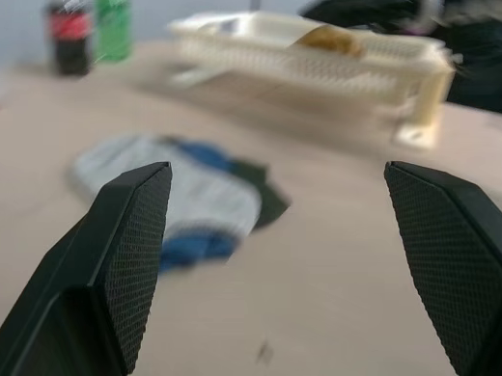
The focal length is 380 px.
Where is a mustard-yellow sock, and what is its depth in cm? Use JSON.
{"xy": [329, 39], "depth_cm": 43.3}
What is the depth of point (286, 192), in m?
0.35
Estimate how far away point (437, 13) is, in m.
0.37
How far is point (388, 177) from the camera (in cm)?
10.5
